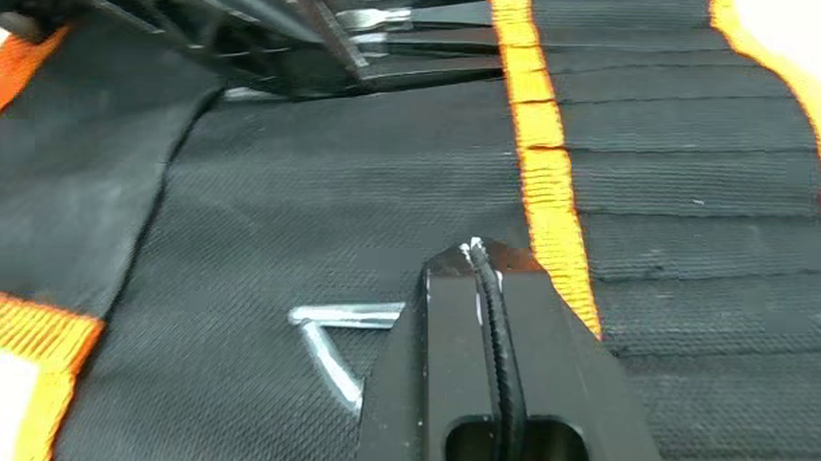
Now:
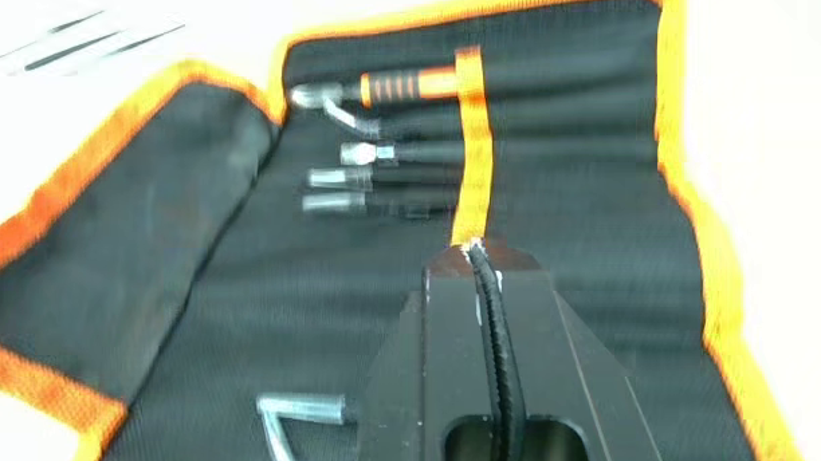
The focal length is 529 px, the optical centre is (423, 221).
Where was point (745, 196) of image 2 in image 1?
out of view
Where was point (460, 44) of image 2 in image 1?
out of view
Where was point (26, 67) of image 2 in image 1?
out of view
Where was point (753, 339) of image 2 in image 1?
out of view
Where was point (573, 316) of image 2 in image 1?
on the gripper
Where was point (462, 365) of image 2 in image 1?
on the gripper
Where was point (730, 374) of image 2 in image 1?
out of view
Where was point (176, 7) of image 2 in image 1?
out of view
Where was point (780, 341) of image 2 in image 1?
out of view
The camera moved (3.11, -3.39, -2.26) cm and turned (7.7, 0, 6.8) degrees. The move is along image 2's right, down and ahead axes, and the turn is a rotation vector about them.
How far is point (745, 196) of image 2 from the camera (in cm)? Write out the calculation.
In image 1: out of view, so can't triangulate
Estimated depth ~ 17.4 cm
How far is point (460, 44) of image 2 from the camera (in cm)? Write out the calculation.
In image 1: out of view, so can't triangulate
Estimated depth ~ 20.2 cm
